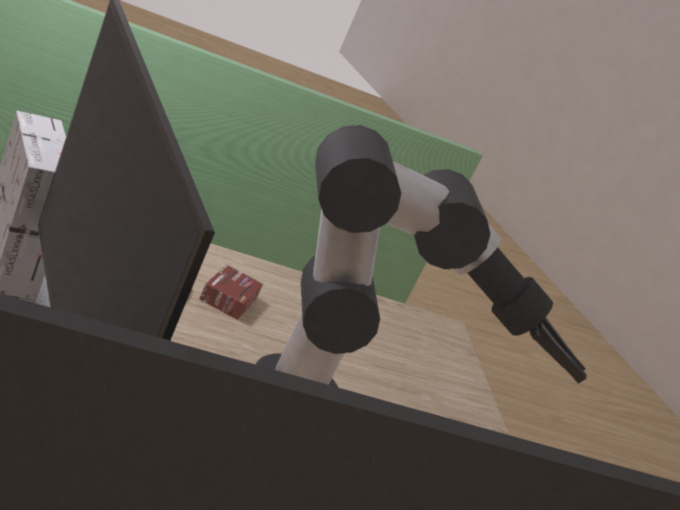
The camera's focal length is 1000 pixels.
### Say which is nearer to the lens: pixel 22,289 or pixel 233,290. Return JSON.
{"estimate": "pixel 22,289"}

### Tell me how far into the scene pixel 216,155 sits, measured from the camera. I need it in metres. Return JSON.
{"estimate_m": 1.97}

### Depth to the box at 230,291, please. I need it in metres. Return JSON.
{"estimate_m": 1.55}

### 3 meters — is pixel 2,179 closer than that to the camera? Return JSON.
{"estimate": true}

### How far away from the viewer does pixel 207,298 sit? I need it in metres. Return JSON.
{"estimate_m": 1.54}

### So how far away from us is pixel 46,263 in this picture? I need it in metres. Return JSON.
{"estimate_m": 1.20}

